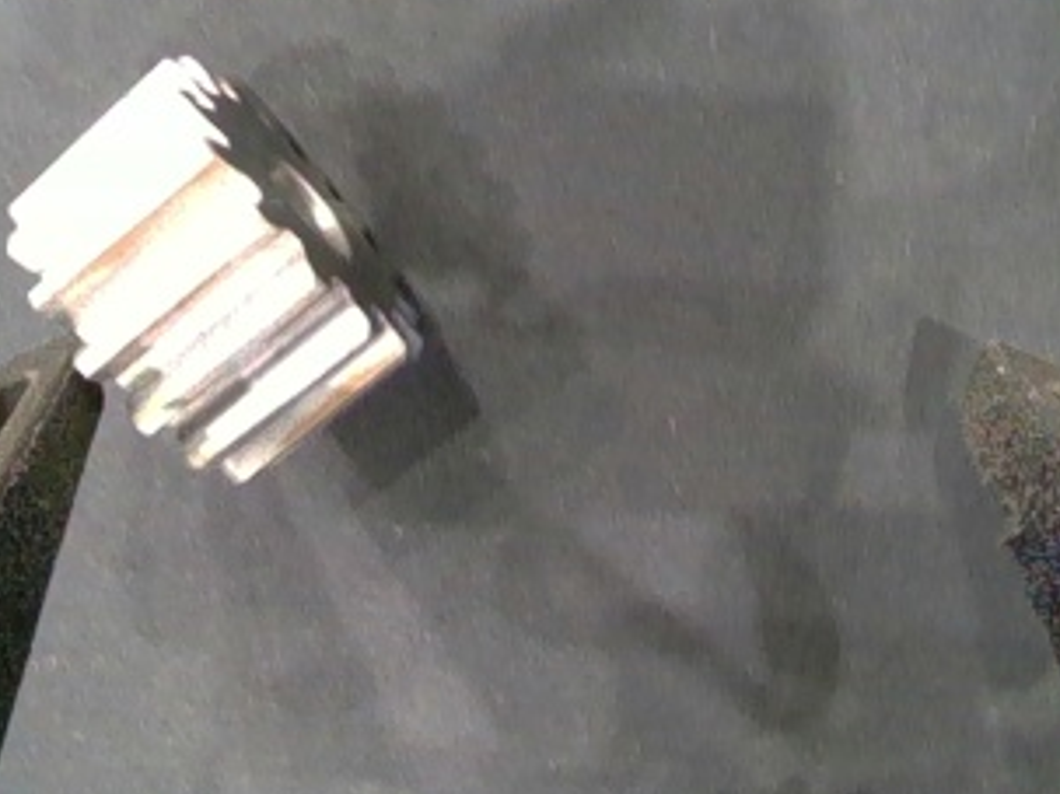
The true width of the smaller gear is 32 mm.
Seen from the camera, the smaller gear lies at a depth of 110 mm.
